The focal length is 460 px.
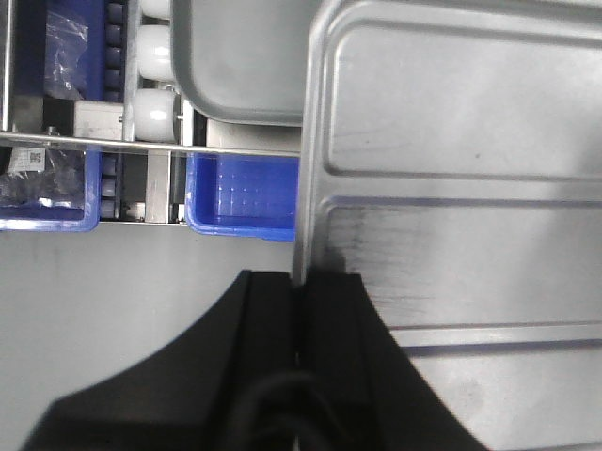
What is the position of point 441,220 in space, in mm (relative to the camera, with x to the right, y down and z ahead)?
(45, 5, 139)

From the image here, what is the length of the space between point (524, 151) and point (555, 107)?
1.6 centimetres

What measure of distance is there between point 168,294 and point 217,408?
39.03 inches

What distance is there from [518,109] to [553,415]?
4.11 inches

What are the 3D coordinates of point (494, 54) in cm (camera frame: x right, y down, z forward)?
(5.8, -4.3, 13.5)

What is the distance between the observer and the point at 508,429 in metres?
0.157

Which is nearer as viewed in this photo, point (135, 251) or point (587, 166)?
point (587, 166)

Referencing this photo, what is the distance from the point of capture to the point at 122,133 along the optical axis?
0.965ft

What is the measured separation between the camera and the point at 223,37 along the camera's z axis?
0.263 m

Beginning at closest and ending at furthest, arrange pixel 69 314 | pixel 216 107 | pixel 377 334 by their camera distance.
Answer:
pixel 377 334 < pixel 216 107 < pixel 69 314

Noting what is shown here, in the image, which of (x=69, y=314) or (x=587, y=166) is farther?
(x=69, y=314)

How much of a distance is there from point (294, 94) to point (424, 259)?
6.29 inches

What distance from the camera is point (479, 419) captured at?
15.3cm

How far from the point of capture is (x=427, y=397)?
2.80 inches

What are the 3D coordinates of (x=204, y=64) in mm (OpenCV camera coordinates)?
(-49, -80, 265)

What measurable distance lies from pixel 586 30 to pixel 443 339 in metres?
0.103

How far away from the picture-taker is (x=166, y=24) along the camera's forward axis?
0.950ft

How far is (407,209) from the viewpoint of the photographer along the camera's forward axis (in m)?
0.135

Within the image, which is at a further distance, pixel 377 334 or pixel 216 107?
pixel 216 107

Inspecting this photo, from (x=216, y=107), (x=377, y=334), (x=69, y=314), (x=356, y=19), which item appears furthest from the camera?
(x=69, y=314)

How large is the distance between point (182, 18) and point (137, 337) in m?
0.872

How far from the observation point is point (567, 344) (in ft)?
0.516

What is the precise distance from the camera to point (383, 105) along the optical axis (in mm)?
128
